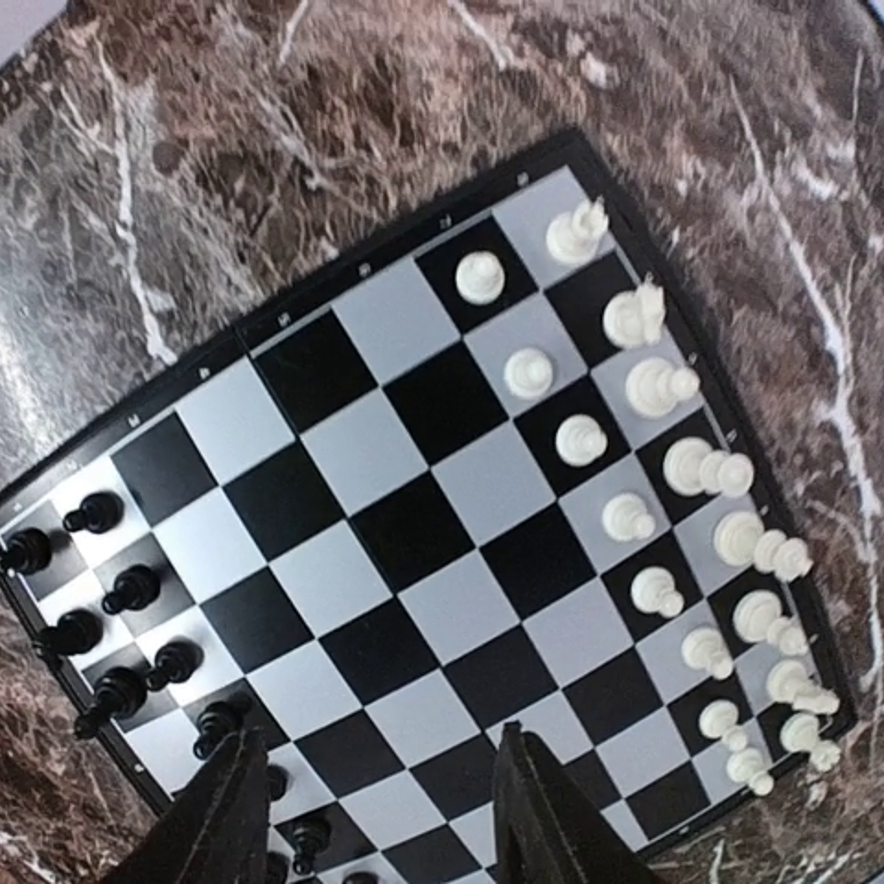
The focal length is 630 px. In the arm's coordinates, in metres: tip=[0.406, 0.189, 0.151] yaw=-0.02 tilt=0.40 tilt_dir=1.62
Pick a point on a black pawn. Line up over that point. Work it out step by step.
Black pawn: at (98, 514)
Going straight down, the gripper lands at: (392, 579)
Error right in the image ≈ -0.104 m
Error up in the image ≈ 0.021 m
Image right, in the arm's axes = (cos(yaw), sin(yaw)) = (cos(-0.02), sin(-0.02)) = (1.000, -0.020)
Image up, in the arm's axes = (-sin(yaw), cos(yaw)) = (0.020, 1.000)
Move = error right × image right + error up × image up = -0.104 × (1.000, -0.020) + 0.021 × (0.020, 1.000) = (-0.104, 0.023) m
Goal = tip + move = (0.406, 0.189) + (-0.104, 0.023) = (0.302, 0.212) m
Length of the move = √((-0.104)² + 0.023²) = 0.107 m
Lined up already (within 0.02 m)? 0.107 ≥ 0.02, so no
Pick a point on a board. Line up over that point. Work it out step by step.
Board: at (365, 525)
Going straight down, the gripper lands at: (392, 579)
Error right in the image ≈ -0.009 m
Error up in the image ≈ 0.018 m
Image right, in the arm's axes = (cos(yaw), sin(yaw)) = (cos(-0.02), sin(-0.02)) = (1.000, -0.020)
Image up, in the arm's axes = (-sin(yaw), cos(yaw)) = (0.020, 1.000)
Move = error right × image right + error up × image up = -0.009 × (1.000, -0.020) + 0.018 × (0.020, 1.000) = (-0.009, 0.018) m
Goal = tip + move = (0.406, 0.189) + (-0.009, 0.018) = (0.397, 0.207) m
Length of the move = √((-0.009)² + 0.018²) = 0.02012 m
Lined up already (within 0.02 m)? 0.02012 ≥ 0.02, so no
